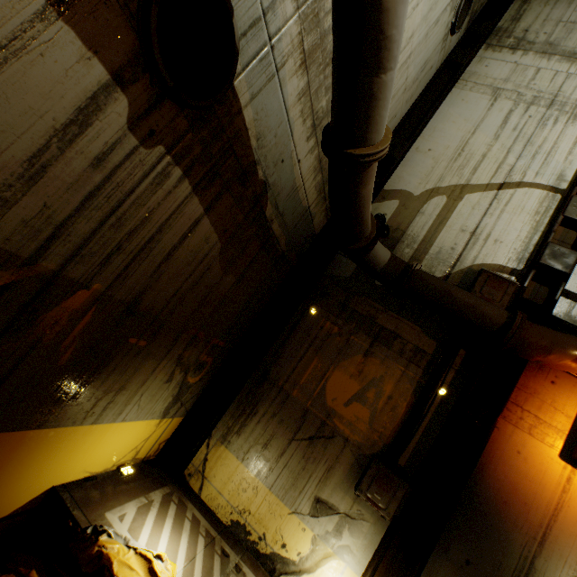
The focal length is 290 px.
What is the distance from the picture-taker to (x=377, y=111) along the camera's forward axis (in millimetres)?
2352

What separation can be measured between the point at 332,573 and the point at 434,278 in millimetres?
4419

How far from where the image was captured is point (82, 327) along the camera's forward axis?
8.27 feet

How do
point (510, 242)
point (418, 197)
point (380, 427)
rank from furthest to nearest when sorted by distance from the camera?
point (418, 197) → point (510, 242) → point (380, 427)

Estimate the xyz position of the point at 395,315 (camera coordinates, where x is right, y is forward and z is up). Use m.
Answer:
(1.87, 5.05, -0.47)

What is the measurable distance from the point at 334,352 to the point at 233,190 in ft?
10.5

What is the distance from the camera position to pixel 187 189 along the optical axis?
8.83 ft

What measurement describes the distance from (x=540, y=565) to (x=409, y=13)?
777 cm

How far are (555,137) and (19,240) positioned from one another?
8.34m

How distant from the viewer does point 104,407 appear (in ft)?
10.6

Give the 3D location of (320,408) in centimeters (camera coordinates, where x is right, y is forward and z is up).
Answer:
(53, 476, -198)

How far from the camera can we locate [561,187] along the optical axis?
5254 mm

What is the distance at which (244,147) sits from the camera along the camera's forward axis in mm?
3012

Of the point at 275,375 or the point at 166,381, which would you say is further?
the point at 275,375

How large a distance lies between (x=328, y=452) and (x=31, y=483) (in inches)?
144

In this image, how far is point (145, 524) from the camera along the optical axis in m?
3.51

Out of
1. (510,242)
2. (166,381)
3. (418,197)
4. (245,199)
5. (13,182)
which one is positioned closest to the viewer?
(13,182)

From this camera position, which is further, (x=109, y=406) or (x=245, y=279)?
(x=245, y=279)

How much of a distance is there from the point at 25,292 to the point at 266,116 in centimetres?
265

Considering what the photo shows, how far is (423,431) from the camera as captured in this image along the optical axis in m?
4.35

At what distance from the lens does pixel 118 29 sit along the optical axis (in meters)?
1.73

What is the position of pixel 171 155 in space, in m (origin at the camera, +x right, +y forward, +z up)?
(-0.97, 2.40, 1.11)

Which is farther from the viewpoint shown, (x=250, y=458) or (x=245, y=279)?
(x=250, y=458)
